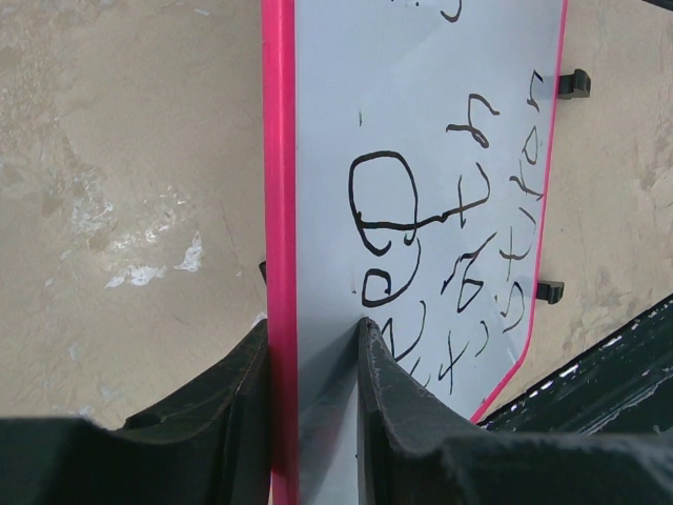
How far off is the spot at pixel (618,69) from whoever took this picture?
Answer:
340 millimeters
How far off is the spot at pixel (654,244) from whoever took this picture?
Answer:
377 millimeters
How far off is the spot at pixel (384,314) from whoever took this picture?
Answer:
157 millimeters
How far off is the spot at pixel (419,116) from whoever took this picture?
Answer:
158 millimeters
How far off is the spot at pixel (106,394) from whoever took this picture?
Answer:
329 millimeters
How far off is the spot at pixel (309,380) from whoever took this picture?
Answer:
125 millimeters
